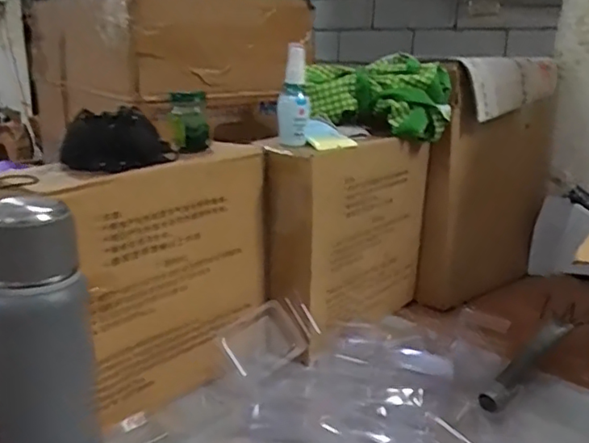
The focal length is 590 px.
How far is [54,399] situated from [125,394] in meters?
0.143

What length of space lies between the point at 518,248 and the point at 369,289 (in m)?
0.366

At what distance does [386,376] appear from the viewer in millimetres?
648

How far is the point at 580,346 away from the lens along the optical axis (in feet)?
2.762

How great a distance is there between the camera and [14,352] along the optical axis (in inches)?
17.64

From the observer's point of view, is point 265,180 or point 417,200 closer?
point 265,180

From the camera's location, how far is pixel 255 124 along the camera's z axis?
37.14 inches

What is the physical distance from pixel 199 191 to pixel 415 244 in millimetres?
412

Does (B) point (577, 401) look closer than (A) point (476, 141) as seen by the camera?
Yes

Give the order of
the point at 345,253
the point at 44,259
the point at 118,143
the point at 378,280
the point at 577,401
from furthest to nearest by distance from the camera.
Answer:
the point at 378,280 → the point at 345,253 → the point at 577,401 → the point at 118,143 → the point at 44,259

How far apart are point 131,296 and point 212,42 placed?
0.455 metres

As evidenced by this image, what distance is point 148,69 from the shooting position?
0.869 m

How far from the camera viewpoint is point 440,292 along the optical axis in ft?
3.008

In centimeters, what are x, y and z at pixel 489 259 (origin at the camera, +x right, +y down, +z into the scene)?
(32.7, 6.3, 98.6)

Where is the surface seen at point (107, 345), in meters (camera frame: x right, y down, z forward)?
(-0.189, 0.126, 0.596)

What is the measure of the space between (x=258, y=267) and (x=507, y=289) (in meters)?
0.532

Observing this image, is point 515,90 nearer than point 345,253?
No

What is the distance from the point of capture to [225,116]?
0.908 m

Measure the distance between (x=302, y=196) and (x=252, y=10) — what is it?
350 millimetres

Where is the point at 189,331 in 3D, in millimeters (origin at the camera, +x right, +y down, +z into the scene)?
(-120, 125, 669)

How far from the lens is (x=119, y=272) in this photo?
580 mm

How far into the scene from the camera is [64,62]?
1050 millimetres

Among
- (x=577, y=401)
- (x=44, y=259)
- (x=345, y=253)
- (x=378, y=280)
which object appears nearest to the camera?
(x=44, y=259)
